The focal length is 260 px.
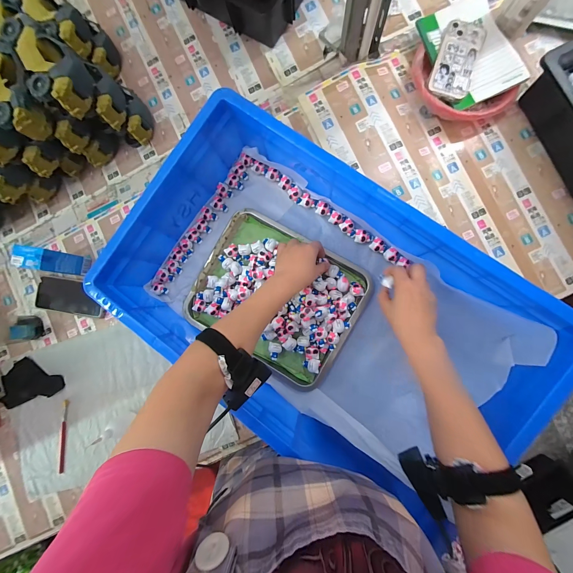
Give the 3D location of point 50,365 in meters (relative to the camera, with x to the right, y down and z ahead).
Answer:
(-0.517, 0.173, 0.567)

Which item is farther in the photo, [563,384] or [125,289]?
[125,289]

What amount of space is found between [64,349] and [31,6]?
686mm

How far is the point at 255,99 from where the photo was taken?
553 millimetres

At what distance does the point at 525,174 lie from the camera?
20.14 inches

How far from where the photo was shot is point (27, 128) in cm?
43.4

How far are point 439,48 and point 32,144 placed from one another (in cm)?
78.1

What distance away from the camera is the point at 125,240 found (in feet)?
1.391

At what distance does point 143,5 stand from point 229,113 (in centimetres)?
44.4

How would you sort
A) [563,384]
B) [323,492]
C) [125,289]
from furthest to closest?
1. [125,289]
2. [563,384]
3. [323,492]

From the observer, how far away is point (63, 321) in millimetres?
578

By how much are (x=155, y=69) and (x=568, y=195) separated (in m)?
0.894

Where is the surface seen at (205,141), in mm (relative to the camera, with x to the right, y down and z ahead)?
(-135, -241, 431)

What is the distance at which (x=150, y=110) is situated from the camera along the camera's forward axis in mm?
571

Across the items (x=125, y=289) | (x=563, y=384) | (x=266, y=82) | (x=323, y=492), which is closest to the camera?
(x=323, y=492)

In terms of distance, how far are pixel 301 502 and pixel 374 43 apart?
29.95 inches

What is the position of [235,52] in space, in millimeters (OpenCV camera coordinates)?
(-110, -505, 559)

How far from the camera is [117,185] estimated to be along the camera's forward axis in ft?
1.908

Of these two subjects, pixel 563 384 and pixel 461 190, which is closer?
pixel 563 384

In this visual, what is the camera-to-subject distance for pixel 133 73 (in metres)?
0.587

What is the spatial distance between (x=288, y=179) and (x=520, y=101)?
0.484 meters

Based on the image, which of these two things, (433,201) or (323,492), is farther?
(433,201)

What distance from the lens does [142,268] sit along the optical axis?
50.7cm
